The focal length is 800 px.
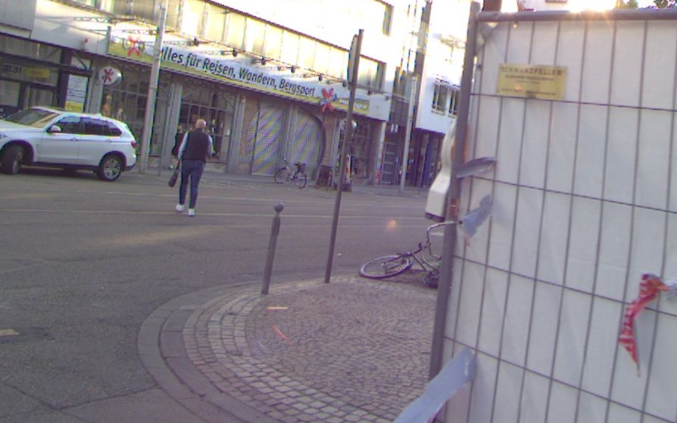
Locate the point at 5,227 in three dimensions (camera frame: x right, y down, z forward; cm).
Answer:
(-430, 18, 1110)

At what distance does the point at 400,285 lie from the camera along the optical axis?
10.0 meters

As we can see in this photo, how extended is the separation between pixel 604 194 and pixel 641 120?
0.78 ft

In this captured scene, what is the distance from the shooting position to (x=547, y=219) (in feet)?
7.81

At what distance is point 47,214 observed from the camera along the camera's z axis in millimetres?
13152

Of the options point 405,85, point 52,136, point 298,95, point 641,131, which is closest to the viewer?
point 641,131

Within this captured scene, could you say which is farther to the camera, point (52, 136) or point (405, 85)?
point (405, 85)

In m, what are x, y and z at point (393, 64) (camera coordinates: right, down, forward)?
(3.10, -7.93, 44.08)

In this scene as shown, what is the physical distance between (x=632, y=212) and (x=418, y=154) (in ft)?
161

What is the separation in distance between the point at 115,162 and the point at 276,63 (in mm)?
14167

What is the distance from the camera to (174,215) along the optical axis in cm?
1550

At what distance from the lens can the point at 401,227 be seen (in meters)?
19.7

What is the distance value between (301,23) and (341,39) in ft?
10.6

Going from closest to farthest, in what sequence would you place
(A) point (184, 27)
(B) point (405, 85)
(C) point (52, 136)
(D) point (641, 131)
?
(D) point (641, 131)
(C) point (52, 136)
(A) point (184, 27)
(B) point (405, 85)

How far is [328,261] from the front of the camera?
11.9 metres

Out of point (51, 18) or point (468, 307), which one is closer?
point (468, 307)

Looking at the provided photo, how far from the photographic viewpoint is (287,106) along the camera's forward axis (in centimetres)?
3830

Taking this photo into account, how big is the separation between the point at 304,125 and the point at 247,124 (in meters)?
4.37

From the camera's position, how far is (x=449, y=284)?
32.9 ft

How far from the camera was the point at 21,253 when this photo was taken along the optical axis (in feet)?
30.2

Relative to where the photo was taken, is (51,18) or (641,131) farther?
(51,18)

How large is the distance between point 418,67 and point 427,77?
0.84m

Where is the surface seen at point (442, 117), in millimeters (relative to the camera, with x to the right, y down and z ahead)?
(6645, -5785, 50178)
